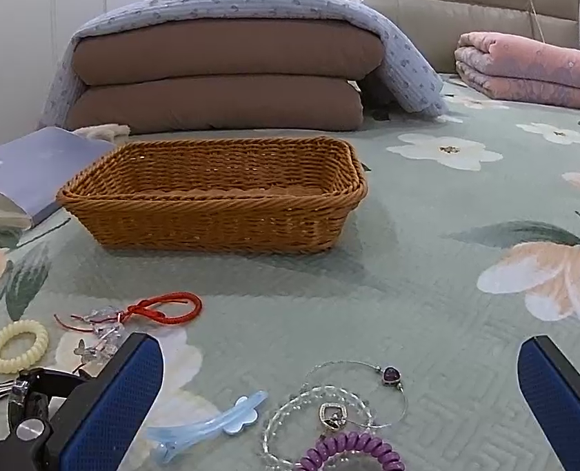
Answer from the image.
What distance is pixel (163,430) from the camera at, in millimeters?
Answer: 214 mm
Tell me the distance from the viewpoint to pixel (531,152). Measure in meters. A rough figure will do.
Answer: 0.67 m
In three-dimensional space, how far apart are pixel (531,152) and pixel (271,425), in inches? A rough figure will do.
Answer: 27 in
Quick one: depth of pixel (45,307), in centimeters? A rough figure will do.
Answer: 31 cm
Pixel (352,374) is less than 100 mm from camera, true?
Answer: no
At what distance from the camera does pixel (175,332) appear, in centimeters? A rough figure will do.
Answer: 29 cm
